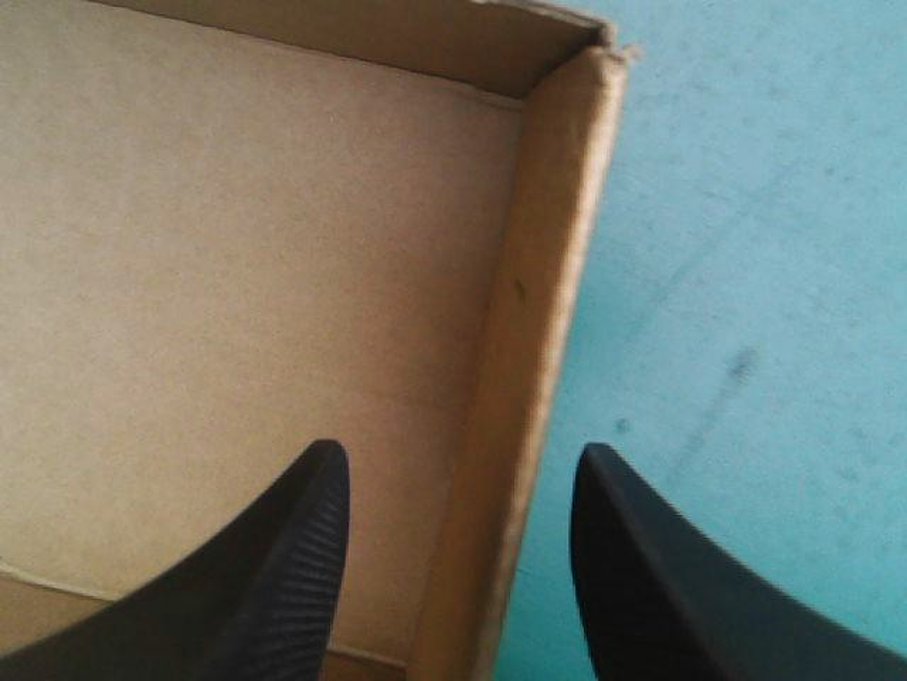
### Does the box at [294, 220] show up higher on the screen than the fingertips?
Yes.

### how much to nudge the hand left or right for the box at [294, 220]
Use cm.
4.6 cm left.

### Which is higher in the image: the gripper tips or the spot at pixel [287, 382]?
In the image, the spot at pixel [287, 382] appears higher than the gripper tips.

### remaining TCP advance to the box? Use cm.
9.0 cm more.

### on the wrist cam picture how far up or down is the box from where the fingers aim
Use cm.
Target offset 2.6 cm up.

